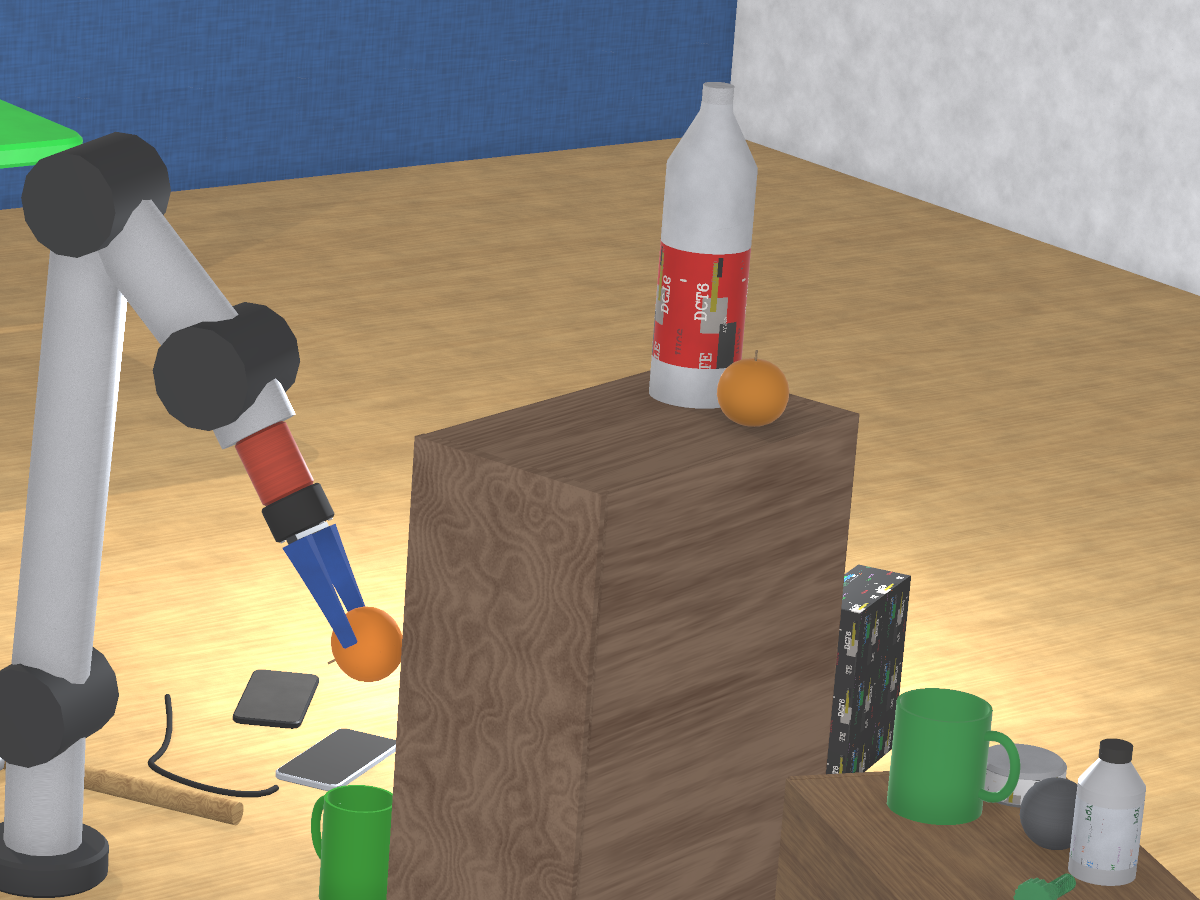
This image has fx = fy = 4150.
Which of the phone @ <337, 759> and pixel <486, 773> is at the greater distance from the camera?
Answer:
phone @ <337, 759>
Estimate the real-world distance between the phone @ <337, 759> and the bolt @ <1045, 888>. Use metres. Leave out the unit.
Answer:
1.10
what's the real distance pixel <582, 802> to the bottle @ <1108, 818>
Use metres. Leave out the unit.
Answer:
0.49
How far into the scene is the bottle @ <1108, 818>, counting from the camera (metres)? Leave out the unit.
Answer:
3.73
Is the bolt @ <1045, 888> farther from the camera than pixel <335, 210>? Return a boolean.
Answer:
False
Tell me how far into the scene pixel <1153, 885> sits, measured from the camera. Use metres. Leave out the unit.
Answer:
3.76
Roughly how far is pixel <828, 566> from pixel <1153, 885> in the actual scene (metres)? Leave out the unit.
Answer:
0.50
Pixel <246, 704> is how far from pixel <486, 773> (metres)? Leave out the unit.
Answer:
0.80
